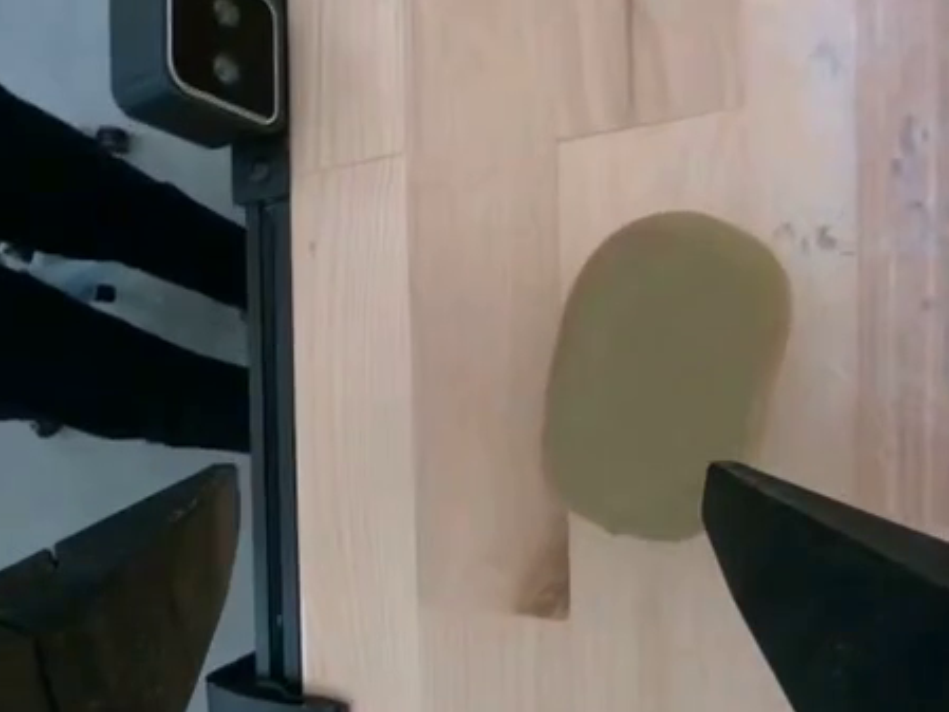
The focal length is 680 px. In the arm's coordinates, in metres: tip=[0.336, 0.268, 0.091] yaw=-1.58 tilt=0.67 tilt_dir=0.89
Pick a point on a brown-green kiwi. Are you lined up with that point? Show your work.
Brown-green kiwi: pixel (668, 381)
Where the gripper would land if it went straight down: (561, 468)
Offset right in the image ~ 0.022 m
Offset up in the image ~ 0.019 m
Image right, in the arm's axes = (cos(yaw), sin(yaw)) = (cos(-1.58), sin(-1.58)) = (-0.009, -1.000)
Image up, in the arm's axes = (-sin(yaw), cos(yaw)) = (1.000, -0.009)
Move = offset right * image right + offset up * image up = 0.022 * (-0.009, -1.000) + 0.019 * (1.000, -0.009) = (0.019, -0.022) m
Target = tip + move = (0.336, 0.268) + (0.019, -0.022) = (0.355, 0.246) m
Distance to move = sqrt(0.019**2 + (-0.022)**2) = 0.029 m
Lined up (within 0.02 m)? 0.029 >= 0.02, so no
